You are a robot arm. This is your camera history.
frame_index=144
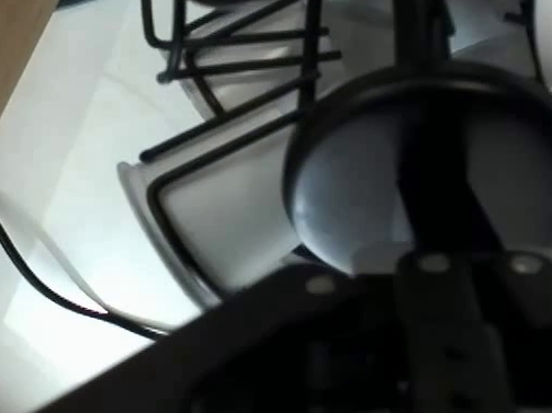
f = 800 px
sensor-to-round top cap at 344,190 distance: 18.0 cm.
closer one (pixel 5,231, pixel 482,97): Pixel 482,97.
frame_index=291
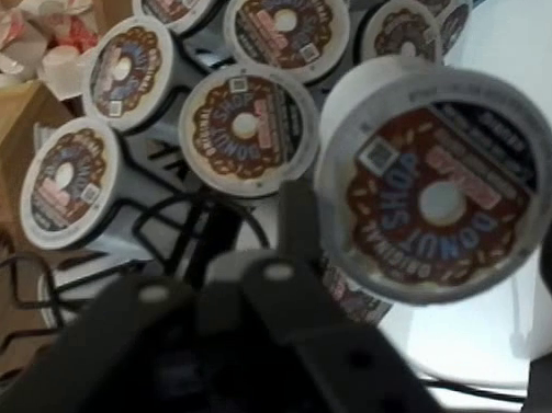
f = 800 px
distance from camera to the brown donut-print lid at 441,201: 15.8 cm.
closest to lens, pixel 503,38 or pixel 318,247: Pixel 318,247.
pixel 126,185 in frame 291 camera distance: 28.3 cm.
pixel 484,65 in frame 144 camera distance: 16.3 cm.
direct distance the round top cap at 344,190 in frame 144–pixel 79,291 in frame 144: 64.3 cm.
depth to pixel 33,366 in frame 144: 89.3 cm.
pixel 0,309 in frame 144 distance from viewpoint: 82.2 cm.
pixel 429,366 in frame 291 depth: 88.9 cm.
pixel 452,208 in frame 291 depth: 15.9 cm.
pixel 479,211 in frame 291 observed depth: 15.9 cm.
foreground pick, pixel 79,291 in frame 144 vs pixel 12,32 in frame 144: Pixel 12,32 in frame 144.
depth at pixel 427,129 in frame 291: 15.3 cm.
